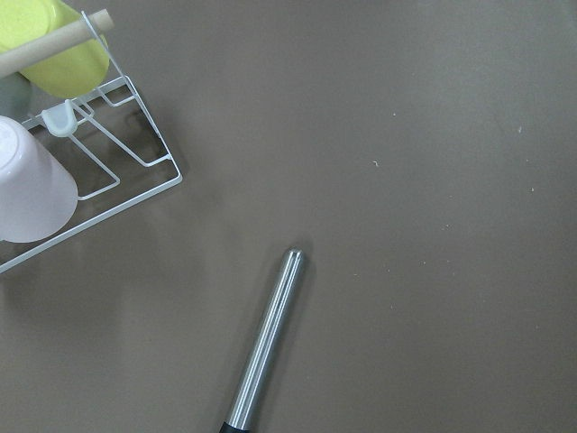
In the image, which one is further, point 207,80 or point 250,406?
point 207,80

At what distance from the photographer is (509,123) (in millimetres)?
485

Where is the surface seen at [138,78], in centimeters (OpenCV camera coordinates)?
(-16.7, -15.6, 46.6)

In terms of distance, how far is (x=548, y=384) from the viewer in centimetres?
42.2

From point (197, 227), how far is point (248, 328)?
0.376 feet

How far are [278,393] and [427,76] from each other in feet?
1.272

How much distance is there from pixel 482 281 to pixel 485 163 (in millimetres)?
133

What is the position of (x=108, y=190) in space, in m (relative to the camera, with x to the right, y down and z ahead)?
(-0.187, -0.029, 0.436)

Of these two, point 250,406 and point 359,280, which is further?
point 359,280

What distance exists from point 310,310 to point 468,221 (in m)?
0.197

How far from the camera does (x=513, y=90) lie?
1.624 feet

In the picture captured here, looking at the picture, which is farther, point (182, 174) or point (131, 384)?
point (182, 174)

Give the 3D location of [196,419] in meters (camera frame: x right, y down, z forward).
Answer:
(-0.087, 0.188, 0.393)

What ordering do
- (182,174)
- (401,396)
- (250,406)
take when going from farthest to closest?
(182,174)
(401,396)
(250,406)

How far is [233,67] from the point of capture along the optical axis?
0.477 meters

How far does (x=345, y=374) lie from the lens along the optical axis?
411 millimetres

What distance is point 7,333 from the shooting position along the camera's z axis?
1.307 ft

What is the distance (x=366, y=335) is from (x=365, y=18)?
14.45 inches

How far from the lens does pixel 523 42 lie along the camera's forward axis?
51.1 centimetres

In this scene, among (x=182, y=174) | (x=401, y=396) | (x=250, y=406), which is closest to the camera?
(x=250, y=406)

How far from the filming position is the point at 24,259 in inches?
16.29

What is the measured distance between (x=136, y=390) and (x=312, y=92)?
35.9 centimetres

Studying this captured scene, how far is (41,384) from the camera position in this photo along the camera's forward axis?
391 millimetres
